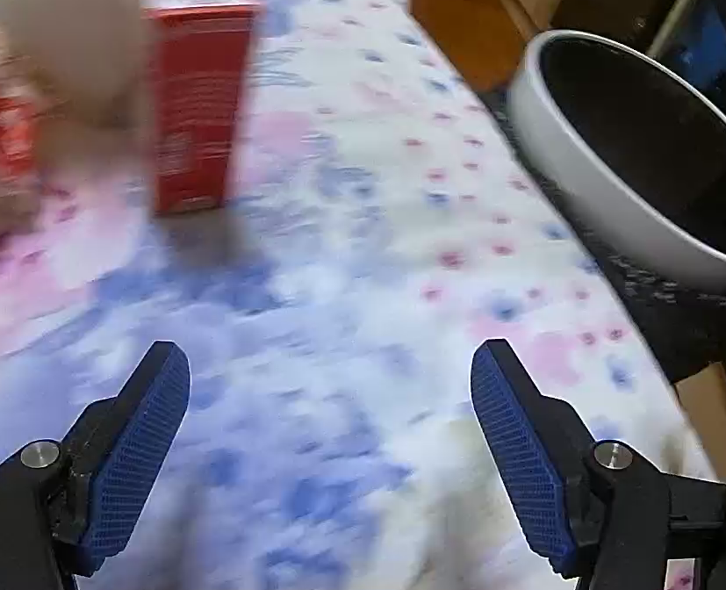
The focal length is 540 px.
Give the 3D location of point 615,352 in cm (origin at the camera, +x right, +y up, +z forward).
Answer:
(10.7, -2.7, 21.3)

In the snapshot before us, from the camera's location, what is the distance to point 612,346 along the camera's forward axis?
0.700 feet

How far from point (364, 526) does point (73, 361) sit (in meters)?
0.101

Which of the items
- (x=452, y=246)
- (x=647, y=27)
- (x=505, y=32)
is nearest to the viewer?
(x=452, y=246)

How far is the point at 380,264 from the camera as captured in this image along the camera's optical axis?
204 millimetres

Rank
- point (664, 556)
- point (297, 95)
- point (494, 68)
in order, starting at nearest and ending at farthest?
1. point (664, 556)
2. point (297, 95)
3. point (494, 68)

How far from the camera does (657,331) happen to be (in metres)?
0.227

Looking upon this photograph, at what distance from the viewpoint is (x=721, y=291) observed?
8.94 inches

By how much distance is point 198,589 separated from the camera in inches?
5.04

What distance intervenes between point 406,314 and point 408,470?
2.27 inches

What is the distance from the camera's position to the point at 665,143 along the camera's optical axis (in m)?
0.360

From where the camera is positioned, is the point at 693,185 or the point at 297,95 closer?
the point at 297,95

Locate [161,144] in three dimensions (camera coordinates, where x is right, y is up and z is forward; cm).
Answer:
(-6.5, 4.7, 16.0)

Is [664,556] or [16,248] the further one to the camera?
[16,248]

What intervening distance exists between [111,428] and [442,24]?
176.2cm

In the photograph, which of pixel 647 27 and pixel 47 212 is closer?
pixel 47 212

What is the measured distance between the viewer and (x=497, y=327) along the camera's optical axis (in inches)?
7.99

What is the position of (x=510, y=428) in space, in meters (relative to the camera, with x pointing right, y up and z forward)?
(0.028, -0.026, 0.100)

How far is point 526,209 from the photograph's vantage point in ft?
0.799

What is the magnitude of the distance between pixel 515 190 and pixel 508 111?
62 mm

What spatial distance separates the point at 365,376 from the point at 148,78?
0.115m

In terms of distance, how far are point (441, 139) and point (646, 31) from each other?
1129mm

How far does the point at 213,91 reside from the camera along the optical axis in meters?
0.152
